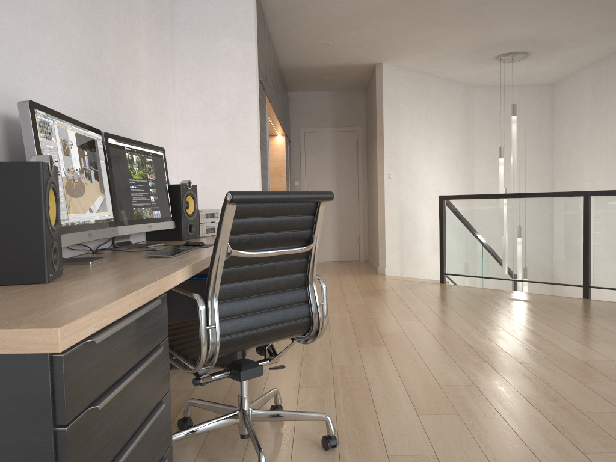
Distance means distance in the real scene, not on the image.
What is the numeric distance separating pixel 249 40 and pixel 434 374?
2.59 meters

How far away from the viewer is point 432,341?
3.57 meters

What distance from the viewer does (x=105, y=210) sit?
7.27 ft

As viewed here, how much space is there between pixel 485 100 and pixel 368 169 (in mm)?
2145

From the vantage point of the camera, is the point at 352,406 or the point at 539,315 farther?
the point at 539,315

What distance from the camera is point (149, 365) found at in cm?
135

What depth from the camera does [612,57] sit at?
658cm

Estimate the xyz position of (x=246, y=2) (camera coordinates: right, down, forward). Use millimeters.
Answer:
(-437, -1632, 3814)

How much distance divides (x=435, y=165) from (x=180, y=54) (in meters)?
4.69

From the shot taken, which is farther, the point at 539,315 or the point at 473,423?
the point at 539,315

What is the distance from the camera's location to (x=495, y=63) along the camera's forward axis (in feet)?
22.7

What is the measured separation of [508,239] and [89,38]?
4.44 meters

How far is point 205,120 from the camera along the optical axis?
386 centimetres

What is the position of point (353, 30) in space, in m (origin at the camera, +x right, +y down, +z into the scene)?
(0.47, -2.05, 5.46)

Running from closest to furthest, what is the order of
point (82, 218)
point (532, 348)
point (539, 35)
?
1. point (82, 218)
2. point (532, 348)
3. point (539, 35)

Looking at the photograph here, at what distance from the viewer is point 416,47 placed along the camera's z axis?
6092 millimetres

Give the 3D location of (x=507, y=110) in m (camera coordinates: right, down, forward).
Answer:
(3.11, -1.87, 8.31)

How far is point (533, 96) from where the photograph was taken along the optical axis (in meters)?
8.29

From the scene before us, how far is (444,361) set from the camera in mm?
3142

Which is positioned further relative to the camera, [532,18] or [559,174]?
[559,174]

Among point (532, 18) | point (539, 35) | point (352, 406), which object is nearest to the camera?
point (352, 406)

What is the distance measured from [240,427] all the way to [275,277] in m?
0.60

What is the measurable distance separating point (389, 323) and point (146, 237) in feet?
6.49
